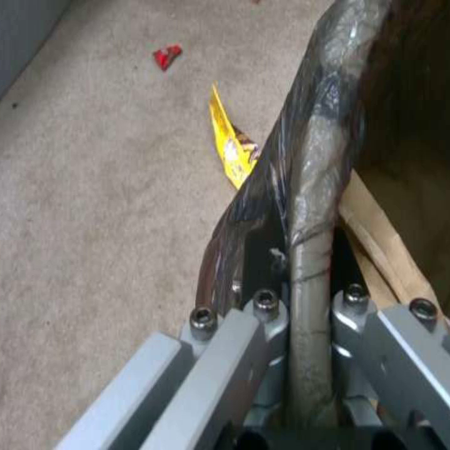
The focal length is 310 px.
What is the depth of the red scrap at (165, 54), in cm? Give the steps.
True span ~ 6.0 cm
Edges: (157, 63), (175, 45)
Apparent span = sqrt((175 - 157)**2 + (63 - 45)**2) = 25 px
Depth = focal length * true span / apparent span = 310 * 6.0 / 25 = 74.4 cm
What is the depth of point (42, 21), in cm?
68.5
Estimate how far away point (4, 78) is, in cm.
60.4
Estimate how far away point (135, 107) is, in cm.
61.0
